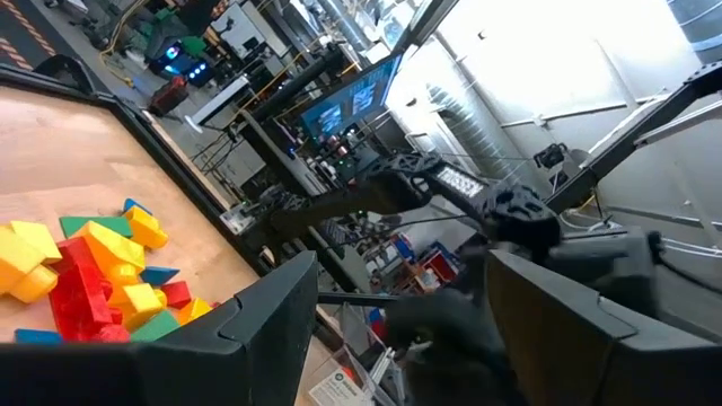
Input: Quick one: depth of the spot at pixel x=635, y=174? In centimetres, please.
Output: approx. 330.0 cm
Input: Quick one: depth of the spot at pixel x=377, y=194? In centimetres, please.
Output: approx. 56.5 cm
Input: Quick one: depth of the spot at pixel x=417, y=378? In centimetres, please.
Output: approx. 21.7 cm
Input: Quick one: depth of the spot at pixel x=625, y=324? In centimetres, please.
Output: approx. 6.2 cm
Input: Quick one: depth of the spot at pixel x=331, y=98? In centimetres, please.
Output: approx. 138.8 cm
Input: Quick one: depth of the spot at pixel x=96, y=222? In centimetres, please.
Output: approx. 38.2 cm
